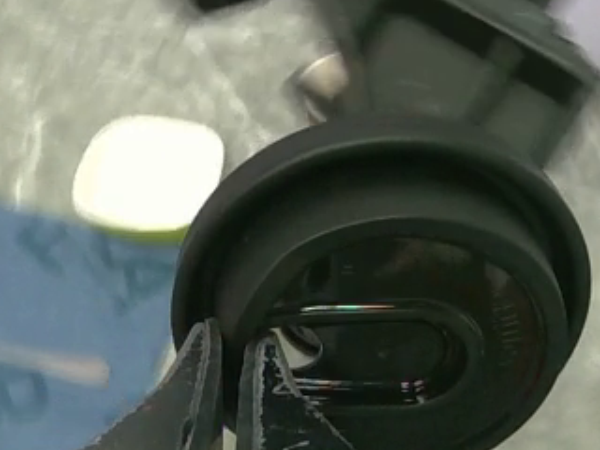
[request] Is the spot at pixel (396, 261) set back farther from the camera than the spot at pixel (308, 432)? Reply YES or NO.
[reply] YES
[request] Estimate the distance from the camera to the spot at pixel (422, 280). [cm]
[reply] 13.8 centimetres
[request] Quick one: depth of the spot at pixel (272, 261)? [cm]
[reply] 13.1 centimetres
